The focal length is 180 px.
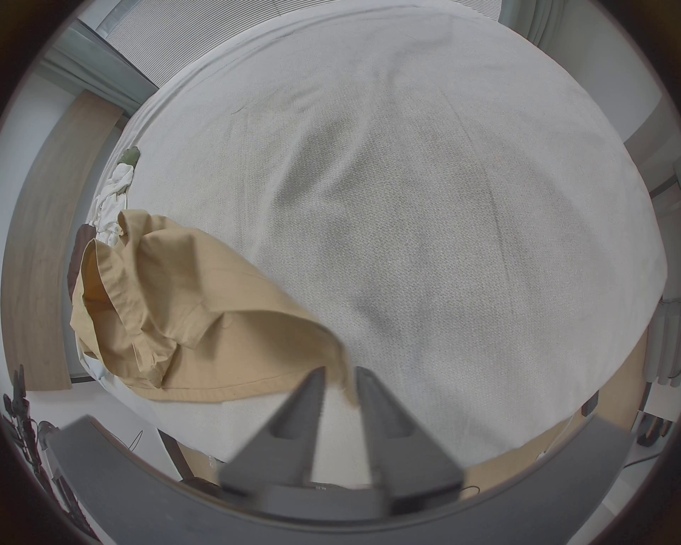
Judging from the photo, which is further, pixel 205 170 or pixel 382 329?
pixel 205 170

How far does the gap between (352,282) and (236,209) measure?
12.9cm

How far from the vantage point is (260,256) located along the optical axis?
0.459ft

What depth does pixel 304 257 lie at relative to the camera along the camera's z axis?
0.13 meters

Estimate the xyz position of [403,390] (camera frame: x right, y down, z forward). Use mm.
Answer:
(44, 81, 111)

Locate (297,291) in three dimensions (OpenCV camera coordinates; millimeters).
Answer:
(-31, 13, 130)

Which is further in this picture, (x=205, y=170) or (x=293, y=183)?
(x=205, y=170)

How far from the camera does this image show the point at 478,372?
4.02 inches

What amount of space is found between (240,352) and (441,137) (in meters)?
0.24

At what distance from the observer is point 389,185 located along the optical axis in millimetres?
123

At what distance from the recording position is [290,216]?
0.14 metres

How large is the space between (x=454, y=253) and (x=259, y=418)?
0.659ft

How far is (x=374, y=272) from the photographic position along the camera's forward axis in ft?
0.40

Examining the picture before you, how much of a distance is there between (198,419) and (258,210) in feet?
0.77

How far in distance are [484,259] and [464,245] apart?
18 millimetres

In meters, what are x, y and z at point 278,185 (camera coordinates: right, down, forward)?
(-0.053, -0.076, 0.145)

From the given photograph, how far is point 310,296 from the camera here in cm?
12.8

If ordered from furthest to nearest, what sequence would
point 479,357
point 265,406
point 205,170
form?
1. point 205,170
2. point 265,406
3. point 479,357

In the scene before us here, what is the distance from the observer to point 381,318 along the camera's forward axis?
0.385 feet

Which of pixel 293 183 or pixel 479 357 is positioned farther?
pixel 293 183

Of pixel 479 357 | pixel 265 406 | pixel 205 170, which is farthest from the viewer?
pixel 205 170

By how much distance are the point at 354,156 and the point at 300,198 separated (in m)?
0.06

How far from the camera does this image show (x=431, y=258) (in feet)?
0.37
